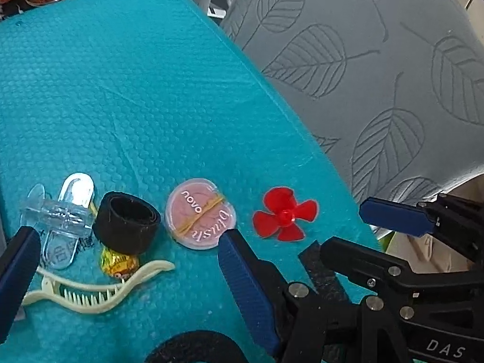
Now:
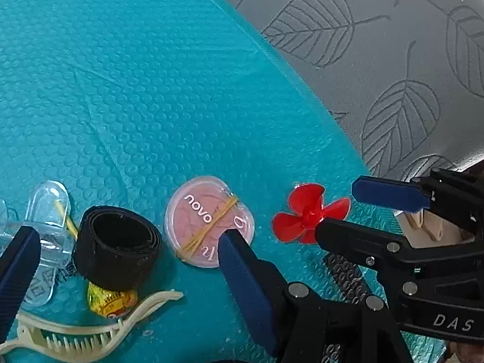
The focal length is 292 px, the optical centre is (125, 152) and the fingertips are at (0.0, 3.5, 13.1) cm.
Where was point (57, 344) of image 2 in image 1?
[72, 298]
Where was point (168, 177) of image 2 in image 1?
[171, 178]
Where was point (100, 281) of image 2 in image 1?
[112, 245]
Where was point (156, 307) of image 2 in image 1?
[152, 273]
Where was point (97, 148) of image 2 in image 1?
[118, 153]
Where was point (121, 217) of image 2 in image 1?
[132, 201]
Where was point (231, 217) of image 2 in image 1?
[217, 210]
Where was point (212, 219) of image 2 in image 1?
[202, 211]
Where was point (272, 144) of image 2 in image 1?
[259, 158]
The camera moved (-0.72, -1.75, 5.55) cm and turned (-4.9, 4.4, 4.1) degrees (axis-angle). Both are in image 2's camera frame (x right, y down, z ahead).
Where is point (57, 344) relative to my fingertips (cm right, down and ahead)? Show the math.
Match in image 1: (72, 298)
Lens distortion: too large to triangulate
Depth ≈ 12.9 cm
Right of the camera ≈ -3.7 cm
Down from the camera ≈ 10.3 cm
From the fingertips = (right, down, depth) - fingertips = (-3.7, 10.3, 12.9) - (0.0, 3.5, 13.1) = (-3.7, 6.8, -0.2) cm
Between the fingers? no
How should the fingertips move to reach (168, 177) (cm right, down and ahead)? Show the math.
Match in image 1: (171, 178)
Lens distortion: small
With the camera's turn undone = (171, 178) rotated by (4.9, -4.4, -4.1) degrees = (149, 150)
Disparity in y = 150 - 177 = -27 px
Pixels from centre = 150 - 152 = -2 px
Depth = (focal length · move down - pixels from centre · move ahead) / disparity = (292 · (-1.75) - (-2) · 5.55) / (-27) = (-511 - (-11.1)) / (-27) = -499.9 / (-27) = 18.5 cm
Right of the camera = (x - centre x) · depth / focal length = (168 - 125) · 18.5 / 292 = 2.7 cm
Down from the camera = (y - centre y) · depth / focal length = (177 - 152) · 18.5 / 292 = 1.6 cm
From the fingertips = (right, down, depth) - fingertips = (2.7, 1.6, 18.5) - (0.0, 3.5, 13.1) = (2.7, -1.9, 5.4) cm
Between the fingers? no
